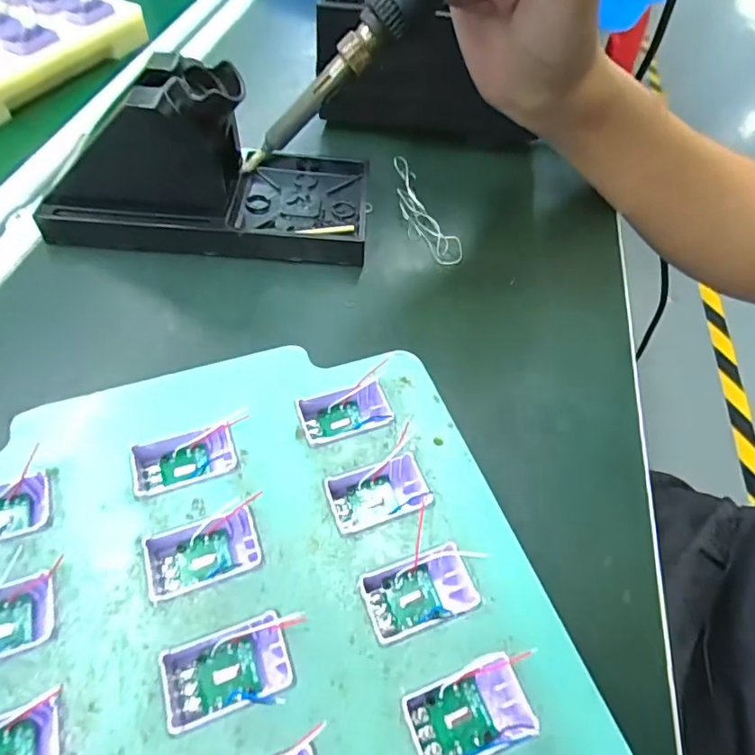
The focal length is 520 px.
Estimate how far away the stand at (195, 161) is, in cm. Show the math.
Edge pixels: (33, 215), (364, 239)
Actual span ≈ 16.3 cm
Apparent span = sqrt((364 - 33)^2 + (239 - 215)^2) = 332 px
Depth = focal length * actual span / apparent span = 520 * 16.3 / 332 = 25.5 cm
